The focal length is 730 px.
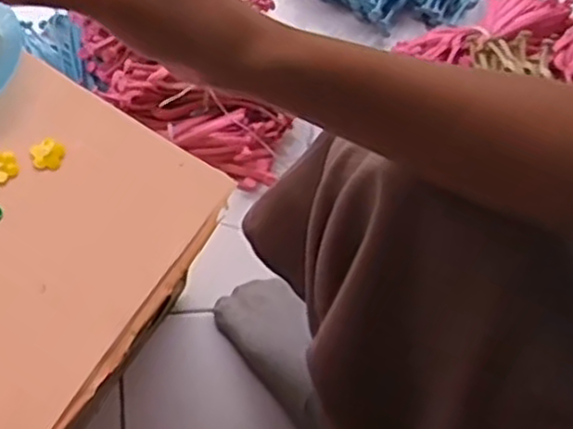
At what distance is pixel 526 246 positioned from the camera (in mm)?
392

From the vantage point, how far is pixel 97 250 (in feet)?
1.600

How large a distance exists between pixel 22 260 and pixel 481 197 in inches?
11.51

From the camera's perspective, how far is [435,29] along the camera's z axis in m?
0.866

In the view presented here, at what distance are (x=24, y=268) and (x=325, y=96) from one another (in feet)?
0.886

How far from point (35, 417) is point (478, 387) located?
253 mm

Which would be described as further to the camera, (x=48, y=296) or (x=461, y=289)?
(x=48, y=296)

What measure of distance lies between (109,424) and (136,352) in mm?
67

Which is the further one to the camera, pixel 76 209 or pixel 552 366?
pixel 76 209

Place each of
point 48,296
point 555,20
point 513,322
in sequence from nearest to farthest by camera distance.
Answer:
point 513,322
point 48,296
point 555,20

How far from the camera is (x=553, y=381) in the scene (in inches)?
16.21

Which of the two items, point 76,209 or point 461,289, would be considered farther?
point 76,209

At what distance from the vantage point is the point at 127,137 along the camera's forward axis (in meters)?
0.512

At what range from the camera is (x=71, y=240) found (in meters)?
0.486

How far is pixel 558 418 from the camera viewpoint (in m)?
0.416

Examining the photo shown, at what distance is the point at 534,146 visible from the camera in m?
0.327

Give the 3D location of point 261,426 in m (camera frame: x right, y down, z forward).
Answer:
(-0.026, 0.190, 0.692)

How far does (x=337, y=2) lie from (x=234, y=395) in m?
0.478

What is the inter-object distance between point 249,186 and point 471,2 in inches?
14.63

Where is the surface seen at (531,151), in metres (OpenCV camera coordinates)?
(0.101, -0.028, 0.328)

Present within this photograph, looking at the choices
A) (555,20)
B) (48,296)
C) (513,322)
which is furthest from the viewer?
(555,20)

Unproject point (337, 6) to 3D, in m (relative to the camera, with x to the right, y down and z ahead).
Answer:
(0.062, -0.256, 0.894)

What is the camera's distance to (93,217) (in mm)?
494
